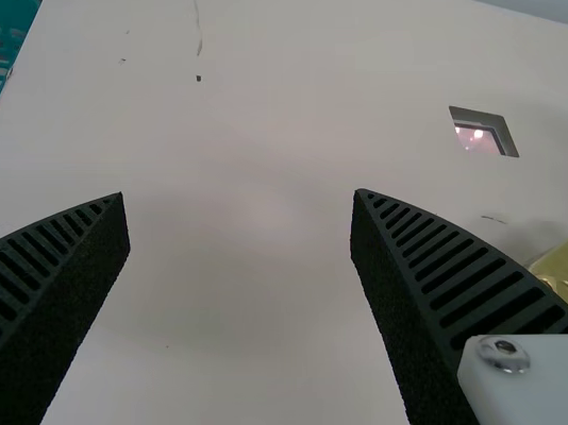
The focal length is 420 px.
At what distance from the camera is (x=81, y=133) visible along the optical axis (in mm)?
272

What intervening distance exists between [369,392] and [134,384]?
0.439ft

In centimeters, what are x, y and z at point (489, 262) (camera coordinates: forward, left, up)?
(9.4, -4.5, -1.1)

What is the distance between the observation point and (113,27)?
1.066ft

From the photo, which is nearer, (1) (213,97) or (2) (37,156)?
(2) (37,156)

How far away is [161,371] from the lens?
22.1cm

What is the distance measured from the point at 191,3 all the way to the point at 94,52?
0.355 feet

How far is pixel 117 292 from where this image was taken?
0.232 meters

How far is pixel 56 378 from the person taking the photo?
0.094 m

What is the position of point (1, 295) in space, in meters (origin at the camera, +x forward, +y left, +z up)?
(0.083, 0.058, -0.017)

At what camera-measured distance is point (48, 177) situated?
9.86 inches

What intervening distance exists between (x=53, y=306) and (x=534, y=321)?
99 mm

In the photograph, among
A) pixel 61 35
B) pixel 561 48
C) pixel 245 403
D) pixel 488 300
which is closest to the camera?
pixel 488 300

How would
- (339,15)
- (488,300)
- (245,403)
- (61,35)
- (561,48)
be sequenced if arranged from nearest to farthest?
(488,300)
(245,403)
(61,35)
(339,15)
(561,48)

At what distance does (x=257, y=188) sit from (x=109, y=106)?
122 mm

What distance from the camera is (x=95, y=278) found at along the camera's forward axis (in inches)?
4.46

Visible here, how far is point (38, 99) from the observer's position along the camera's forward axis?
0.274 m

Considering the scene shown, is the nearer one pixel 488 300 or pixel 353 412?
pixel 488 300

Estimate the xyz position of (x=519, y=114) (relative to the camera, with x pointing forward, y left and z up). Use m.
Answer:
(0.428, -0.241, 0.101)

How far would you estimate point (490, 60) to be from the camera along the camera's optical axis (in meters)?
0.463

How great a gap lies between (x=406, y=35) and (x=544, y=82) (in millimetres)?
172

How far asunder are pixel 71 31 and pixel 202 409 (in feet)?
0.950

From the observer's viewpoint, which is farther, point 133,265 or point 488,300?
point 133,265
